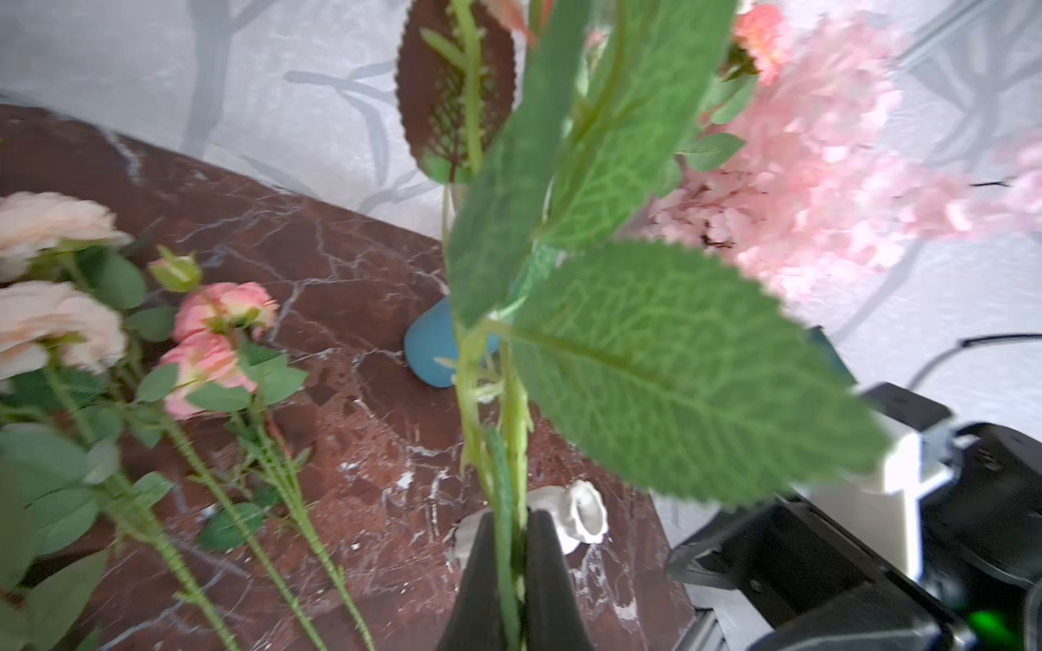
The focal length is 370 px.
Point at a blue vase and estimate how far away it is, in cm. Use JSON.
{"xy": [429, 337], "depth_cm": 46.1}
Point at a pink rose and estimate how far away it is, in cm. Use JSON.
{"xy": [226, 306], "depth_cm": 31.9}
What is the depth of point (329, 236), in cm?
49.8
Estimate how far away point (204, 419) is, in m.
0.318
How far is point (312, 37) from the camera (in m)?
0.378
